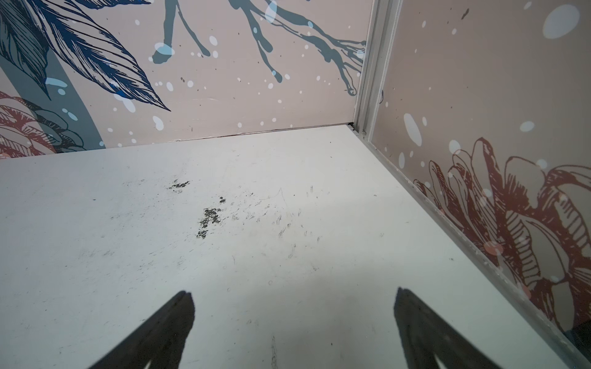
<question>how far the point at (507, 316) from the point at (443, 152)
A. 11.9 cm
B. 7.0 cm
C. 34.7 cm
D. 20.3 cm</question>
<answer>D</answer>
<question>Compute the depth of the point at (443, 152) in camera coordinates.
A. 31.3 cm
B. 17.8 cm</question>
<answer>A</answer>
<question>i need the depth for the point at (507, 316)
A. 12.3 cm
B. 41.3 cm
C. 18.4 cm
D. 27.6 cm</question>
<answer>C</answer>
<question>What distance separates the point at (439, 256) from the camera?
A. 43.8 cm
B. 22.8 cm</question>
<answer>B</answer>
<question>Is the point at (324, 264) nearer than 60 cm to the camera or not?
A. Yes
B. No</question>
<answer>A</answer>
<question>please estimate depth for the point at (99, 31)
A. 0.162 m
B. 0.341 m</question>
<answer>B</answer>
